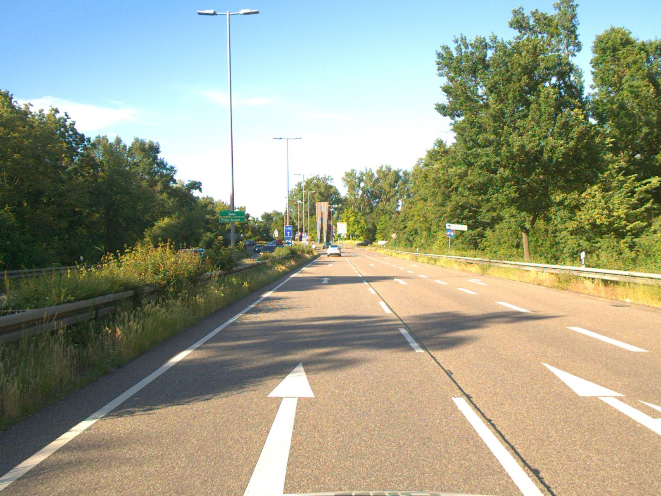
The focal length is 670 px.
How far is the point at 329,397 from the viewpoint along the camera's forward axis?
269 inches

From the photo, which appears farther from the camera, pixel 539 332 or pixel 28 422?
pixel 539 332

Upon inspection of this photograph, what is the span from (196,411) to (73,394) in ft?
5.34

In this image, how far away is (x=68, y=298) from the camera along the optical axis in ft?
29.9

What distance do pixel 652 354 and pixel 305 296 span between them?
39.7 feet

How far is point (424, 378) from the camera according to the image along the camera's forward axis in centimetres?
775

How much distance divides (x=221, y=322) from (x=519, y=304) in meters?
8.52

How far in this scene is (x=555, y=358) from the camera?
9.13m

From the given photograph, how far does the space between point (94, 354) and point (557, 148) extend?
25.3 meters

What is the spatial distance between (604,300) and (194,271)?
37.4 feet

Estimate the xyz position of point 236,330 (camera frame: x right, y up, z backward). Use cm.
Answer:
(-169, -141, -1213)

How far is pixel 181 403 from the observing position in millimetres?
6513

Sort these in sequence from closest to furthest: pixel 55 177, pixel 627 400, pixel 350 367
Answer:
pixel 627 400, pixel 350 367, pixel 55 177

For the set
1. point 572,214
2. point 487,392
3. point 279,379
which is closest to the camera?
point 487,392

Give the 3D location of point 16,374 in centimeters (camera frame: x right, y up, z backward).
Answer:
(-291, -112, -629)

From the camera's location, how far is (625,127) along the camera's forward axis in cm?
4060

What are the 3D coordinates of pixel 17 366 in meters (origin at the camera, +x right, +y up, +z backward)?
(-3.26, -1.17, -7.07)

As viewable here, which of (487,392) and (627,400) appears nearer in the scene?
(627,400)

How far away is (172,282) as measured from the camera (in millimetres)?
14002

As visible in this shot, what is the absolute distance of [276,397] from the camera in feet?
22.1

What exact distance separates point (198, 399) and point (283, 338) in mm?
4357

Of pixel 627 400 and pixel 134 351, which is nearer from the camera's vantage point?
pixel 627 400

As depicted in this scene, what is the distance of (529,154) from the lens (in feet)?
103
